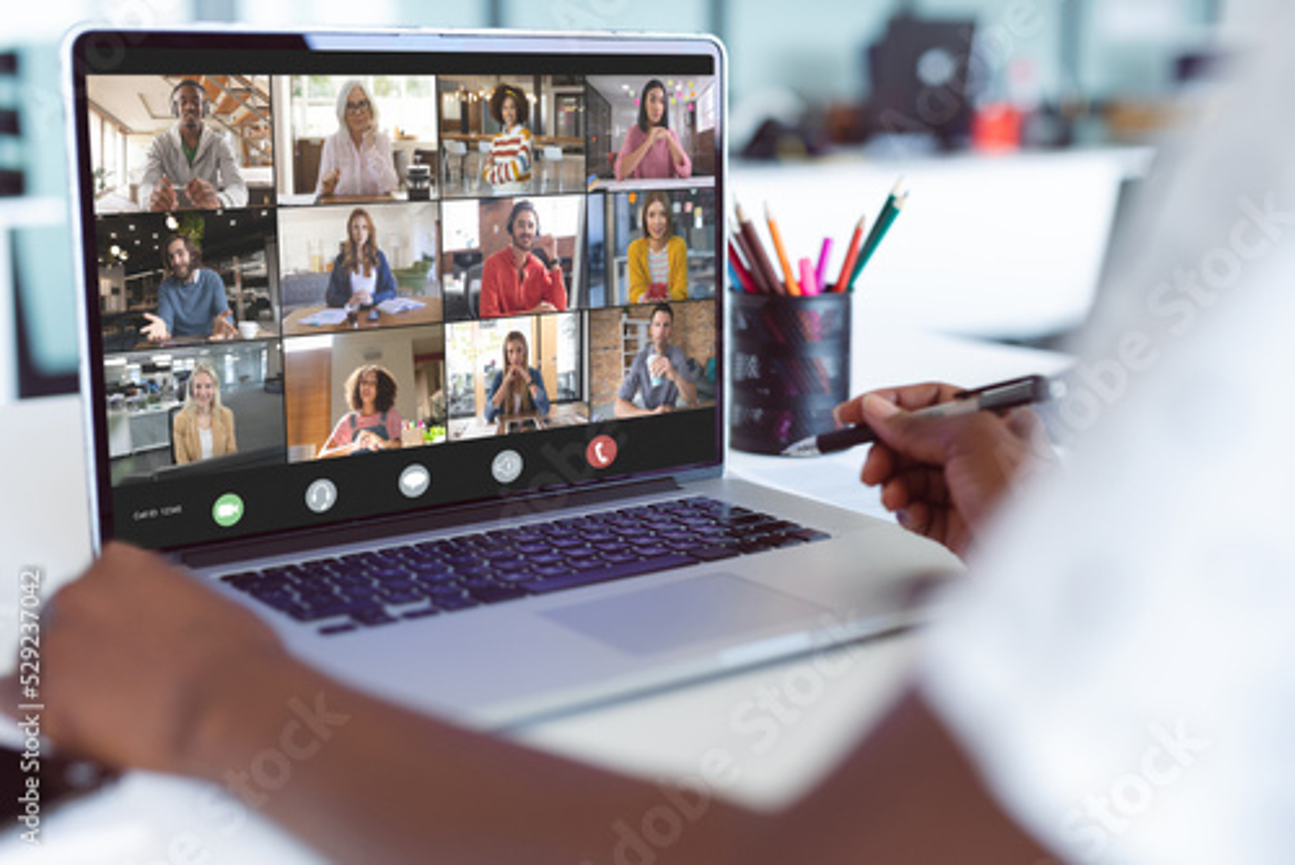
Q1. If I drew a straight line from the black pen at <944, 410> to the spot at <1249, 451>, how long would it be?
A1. About 43 centimeters apart.

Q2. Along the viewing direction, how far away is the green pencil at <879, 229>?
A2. Somewhere near 119 centimeters.

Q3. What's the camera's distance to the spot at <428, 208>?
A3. 97 centimeters.

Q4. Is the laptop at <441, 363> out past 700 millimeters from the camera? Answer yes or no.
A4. Yes.

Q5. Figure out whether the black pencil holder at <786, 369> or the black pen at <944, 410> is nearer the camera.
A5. the black pen

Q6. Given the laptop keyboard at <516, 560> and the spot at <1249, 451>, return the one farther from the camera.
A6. The laptop keyboard at <516, 560>, by depth.

